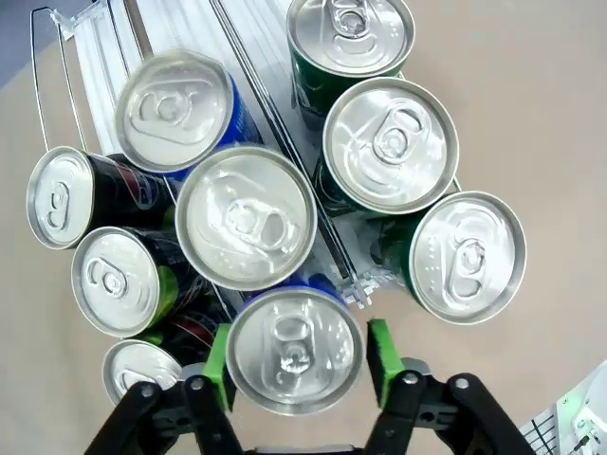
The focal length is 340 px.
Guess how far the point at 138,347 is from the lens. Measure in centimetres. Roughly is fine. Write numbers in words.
Fourteen centimetres

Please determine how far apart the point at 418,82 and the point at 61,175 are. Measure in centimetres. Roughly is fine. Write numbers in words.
Twenty-seven centimetres

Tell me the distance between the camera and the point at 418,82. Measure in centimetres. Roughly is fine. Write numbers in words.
Twenty-six centimetres

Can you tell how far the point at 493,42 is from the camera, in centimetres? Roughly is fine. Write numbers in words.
Twenty-five centimetres

